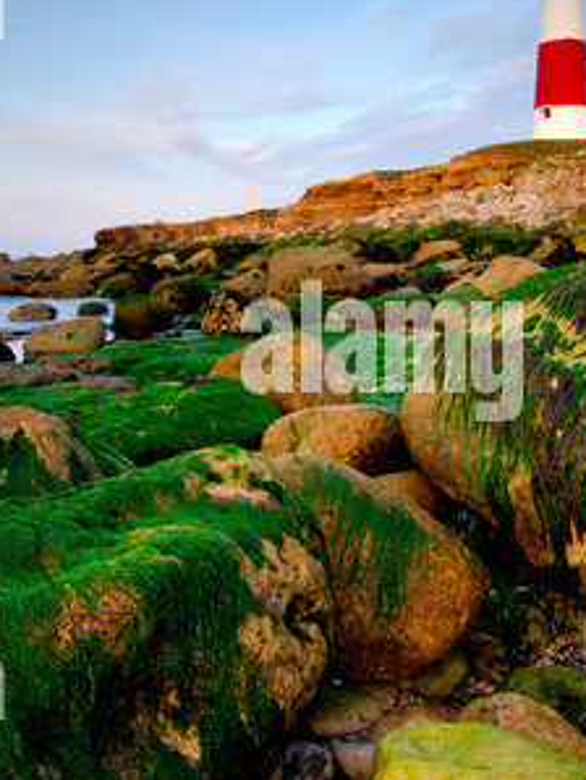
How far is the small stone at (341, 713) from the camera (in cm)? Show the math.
Opposite edges: (308, 719), (384, 706)
Real size ≈ 32.5 cm
Size in pixels = √((384 − 308)² + (719 − 706)²) = 77 px
Focal length ≈ 720 px
Depth = focal length × real size ÷ size in pixels = 720 × 32.5 ÷ 77 = 303.9 cm
